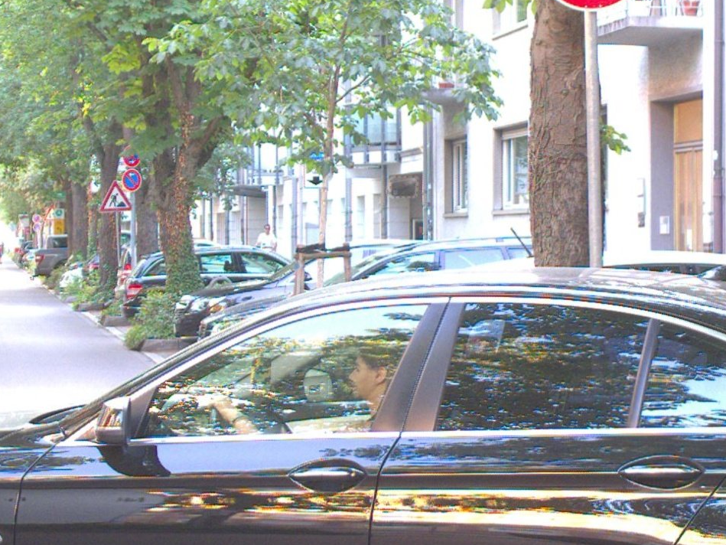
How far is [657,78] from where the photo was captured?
3648cm

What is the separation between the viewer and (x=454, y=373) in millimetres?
7792

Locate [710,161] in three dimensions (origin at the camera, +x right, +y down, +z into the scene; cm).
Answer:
(461, -147, 3495)

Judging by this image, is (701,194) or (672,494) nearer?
(672,494)

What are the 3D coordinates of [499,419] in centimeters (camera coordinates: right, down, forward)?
(41, 44, 791)

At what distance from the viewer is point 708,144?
35.0 meters

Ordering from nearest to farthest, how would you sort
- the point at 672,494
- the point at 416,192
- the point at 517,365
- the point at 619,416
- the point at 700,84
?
the point at 672,494 → the point at 517,365 → the point at 619,416 → the point at 700,84 → the point at 416,192

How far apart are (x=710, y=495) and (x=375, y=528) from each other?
972 millimetres

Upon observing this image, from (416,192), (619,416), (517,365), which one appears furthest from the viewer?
(416,192)

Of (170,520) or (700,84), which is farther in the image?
(700,84)

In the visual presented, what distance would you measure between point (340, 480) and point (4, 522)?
1055 millimetres

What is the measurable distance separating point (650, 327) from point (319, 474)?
105 centimetres

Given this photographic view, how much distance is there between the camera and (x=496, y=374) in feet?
26.0

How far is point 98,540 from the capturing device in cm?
782

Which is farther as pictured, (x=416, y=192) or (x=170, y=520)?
(x=416, y=192)

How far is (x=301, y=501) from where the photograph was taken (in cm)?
761

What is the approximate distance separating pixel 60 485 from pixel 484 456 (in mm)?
1283

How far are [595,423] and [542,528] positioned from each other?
5.44 ft

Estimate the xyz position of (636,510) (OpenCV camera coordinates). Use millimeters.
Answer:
(766, 662, 7347)

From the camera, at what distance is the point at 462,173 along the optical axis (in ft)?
170

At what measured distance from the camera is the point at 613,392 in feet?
25.0

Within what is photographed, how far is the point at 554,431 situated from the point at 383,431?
99 cm

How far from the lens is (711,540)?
7333 mm
